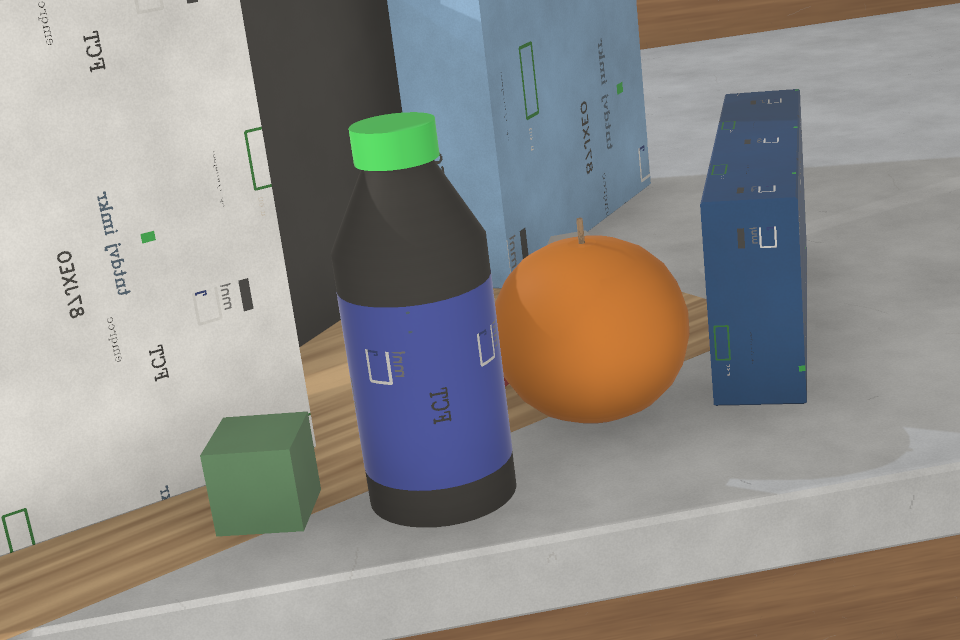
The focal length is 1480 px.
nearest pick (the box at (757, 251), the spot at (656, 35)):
box at (757, 251)
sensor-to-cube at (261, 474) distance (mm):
536
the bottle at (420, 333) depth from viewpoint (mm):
508
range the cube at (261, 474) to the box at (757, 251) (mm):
209
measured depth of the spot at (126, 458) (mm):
568
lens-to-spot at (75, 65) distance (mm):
522
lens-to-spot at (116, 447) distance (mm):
565
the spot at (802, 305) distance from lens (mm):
581
